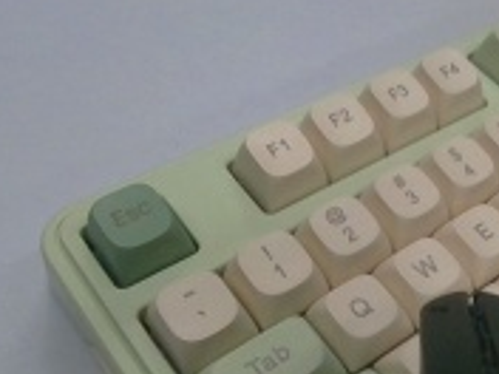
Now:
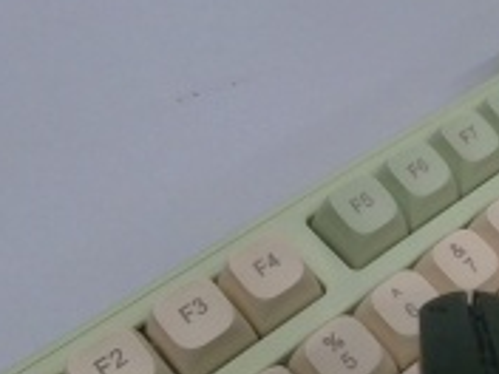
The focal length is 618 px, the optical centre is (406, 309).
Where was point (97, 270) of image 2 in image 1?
[273, 103]
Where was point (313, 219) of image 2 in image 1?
[474, 54]
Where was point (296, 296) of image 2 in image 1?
[471, 97]
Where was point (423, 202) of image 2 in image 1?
out of view
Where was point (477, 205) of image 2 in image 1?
out of view
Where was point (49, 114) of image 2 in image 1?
out of view
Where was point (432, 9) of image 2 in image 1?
out of view
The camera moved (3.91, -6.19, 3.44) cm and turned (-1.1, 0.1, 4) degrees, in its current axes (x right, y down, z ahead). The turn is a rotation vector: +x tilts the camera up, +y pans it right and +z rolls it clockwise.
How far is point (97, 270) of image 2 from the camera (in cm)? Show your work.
Same point in image 1: (273, 103)
Lens distortion: small
With the camera's turn undone = (273, 103) rotated by (1.1, -0.1, -4) degrees = (256, 100)
Parallax in y = 100 − 270 = -170 px
Pixels from centre = 100 − 309 = -209 px
Depth = (focal length × move down − pixels from centre × move ahead) / parallax = (618 × (-6.19) − (-209) × 3.44) / (-170) = (-3825.42 − (-718.96)) / (-170) = -3106.46 / (-170) = 18.3 cm
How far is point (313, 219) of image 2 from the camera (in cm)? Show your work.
Same point in image 1: (474, 54)
Lens distortion: small
With the camera's turn undone = (474, 54) rotated by (1.1, -0.1, -4) degrees = (455, 36)
Parallax in y = 36 − 219 = -183 px
Pixels from centre = 36 − 309 = -273 px
Depth = (focal length × move down − pixels from centre × move ahead) / parallax = (618 × (-6.19) − (-273) × 3.44) / (-183) = (-3825.42 − (-939.12)) / (-183) = -2886.3 / (-183) = 15.8 cm
